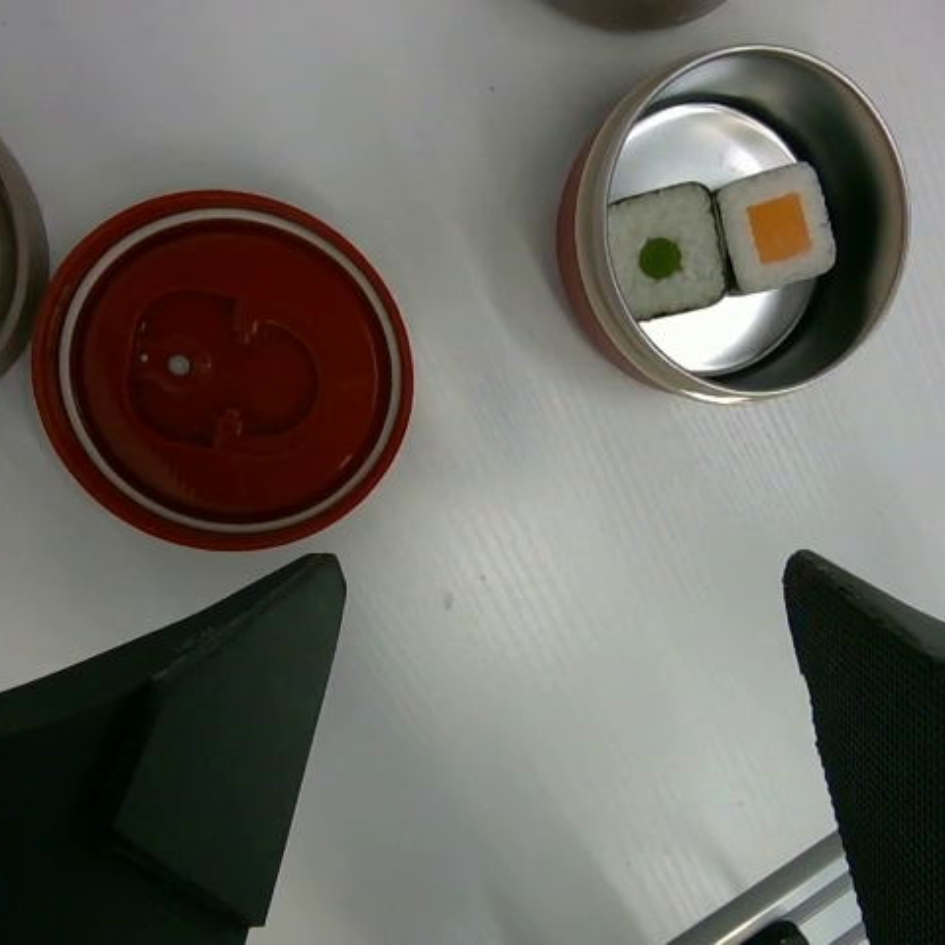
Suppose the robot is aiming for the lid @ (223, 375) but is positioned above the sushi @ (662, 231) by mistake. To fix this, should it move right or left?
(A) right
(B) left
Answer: B
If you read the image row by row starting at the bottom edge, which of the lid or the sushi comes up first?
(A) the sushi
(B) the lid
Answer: B
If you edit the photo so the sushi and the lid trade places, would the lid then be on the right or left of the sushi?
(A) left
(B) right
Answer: B
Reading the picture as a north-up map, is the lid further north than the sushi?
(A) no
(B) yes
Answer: A
